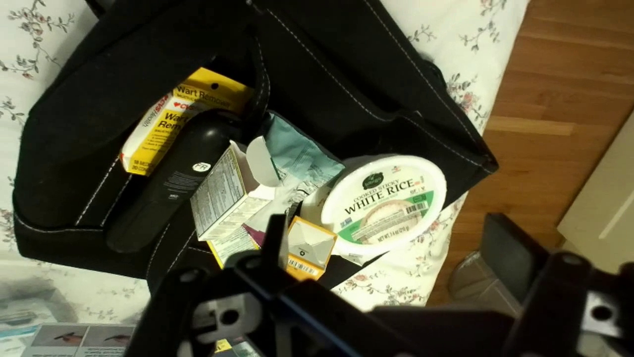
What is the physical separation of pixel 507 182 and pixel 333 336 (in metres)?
2.260

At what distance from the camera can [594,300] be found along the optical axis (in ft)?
0.363

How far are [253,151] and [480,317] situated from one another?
20.9 cm

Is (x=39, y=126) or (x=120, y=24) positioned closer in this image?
(x=120, y=24)

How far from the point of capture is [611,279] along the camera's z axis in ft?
0.370

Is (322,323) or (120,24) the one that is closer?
(322,323)

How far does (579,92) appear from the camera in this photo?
1.783m

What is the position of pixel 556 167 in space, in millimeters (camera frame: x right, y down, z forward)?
(1343, -76, 2057)

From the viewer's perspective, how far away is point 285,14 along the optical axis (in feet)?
1.124

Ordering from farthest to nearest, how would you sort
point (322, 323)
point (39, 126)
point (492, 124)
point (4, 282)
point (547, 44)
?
1. point (492, 124)
2. point (547, 44)
3. point (4, 282)
4. point (39, 126)
5. point (322, 323)

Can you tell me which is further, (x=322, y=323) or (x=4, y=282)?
(x=4, y=282)

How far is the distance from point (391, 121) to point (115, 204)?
0.301 metres

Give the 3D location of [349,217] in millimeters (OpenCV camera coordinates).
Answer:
(33, 40, 389)

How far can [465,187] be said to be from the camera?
0.487 m

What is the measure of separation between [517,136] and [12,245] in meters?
2.026

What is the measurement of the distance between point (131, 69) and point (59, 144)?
84mm

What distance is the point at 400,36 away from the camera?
0.385 metres

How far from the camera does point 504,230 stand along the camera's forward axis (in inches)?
5.59

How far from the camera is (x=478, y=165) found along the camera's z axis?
465 mm

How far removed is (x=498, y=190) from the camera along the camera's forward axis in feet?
6.871

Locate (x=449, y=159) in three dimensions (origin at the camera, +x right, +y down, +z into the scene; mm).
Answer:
(167, -27, 467)

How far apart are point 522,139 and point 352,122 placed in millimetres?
1830

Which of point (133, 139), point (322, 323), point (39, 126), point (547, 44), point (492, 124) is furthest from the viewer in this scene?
point (492, 124)
